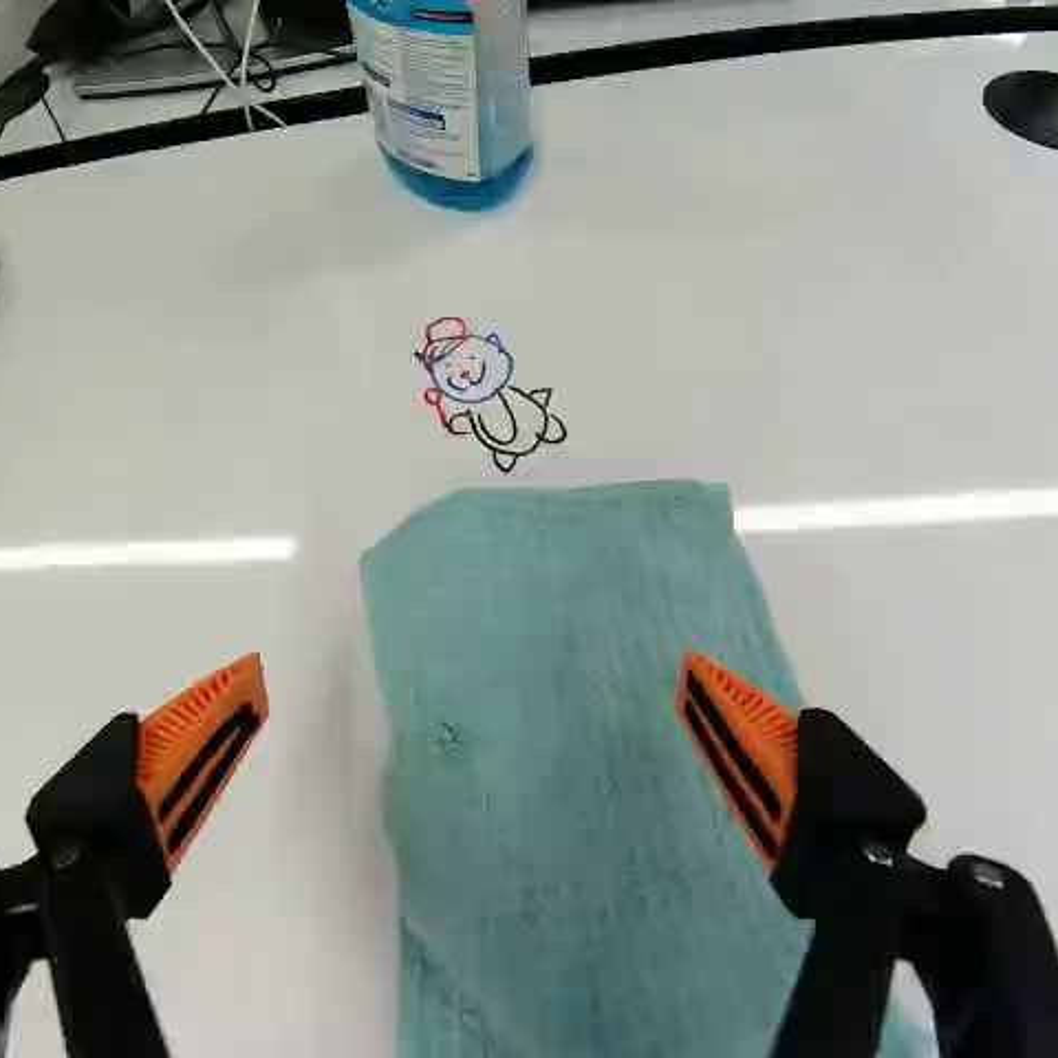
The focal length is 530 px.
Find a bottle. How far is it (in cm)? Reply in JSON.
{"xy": [439, 102], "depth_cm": 29.2}
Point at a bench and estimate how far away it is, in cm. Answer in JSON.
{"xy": [181, 441], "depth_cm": 30.4}
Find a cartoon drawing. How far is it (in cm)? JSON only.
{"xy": [472, 369], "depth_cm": 29.9}
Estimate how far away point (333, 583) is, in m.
0.259
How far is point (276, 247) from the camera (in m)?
0.359
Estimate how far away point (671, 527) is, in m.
0.231
